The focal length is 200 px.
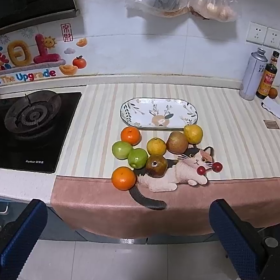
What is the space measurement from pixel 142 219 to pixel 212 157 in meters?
0.289

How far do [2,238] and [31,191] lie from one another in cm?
53.4

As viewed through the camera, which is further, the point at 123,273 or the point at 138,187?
the point at 123,273

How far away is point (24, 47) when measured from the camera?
69.6cm

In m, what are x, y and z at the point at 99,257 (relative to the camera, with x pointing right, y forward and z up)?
(-0.242, 1.049, -0.730)

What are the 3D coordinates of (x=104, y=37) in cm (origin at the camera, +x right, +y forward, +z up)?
(-13.6, 69.8, 40.9)

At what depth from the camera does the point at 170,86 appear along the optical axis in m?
0.849

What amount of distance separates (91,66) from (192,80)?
0.452 metres

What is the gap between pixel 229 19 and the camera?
53.6 centimetres

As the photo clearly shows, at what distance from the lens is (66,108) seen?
2.466 ft

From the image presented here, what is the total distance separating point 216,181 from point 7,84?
1050 millimetres

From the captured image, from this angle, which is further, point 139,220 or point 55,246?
point 55,246

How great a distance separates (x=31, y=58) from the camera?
745 mm

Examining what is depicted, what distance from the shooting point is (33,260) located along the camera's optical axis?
3.229 feet

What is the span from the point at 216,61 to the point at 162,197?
0.624 m

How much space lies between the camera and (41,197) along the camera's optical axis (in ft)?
1.663

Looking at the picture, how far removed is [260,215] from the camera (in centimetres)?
56.8

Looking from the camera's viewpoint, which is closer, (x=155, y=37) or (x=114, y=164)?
(x=114, y=164)

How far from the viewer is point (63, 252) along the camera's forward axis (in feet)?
3.437

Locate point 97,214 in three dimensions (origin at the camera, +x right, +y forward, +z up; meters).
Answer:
(-0.121, 0.524, -0.212)

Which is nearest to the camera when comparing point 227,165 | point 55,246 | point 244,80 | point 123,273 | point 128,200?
point 128,200

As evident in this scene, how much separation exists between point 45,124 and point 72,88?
0.271 metres

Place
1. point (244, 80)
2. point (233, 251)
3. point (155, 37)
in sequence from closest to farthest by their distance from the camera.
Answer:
point (233, 251), point (155, 37), point (244, 80)
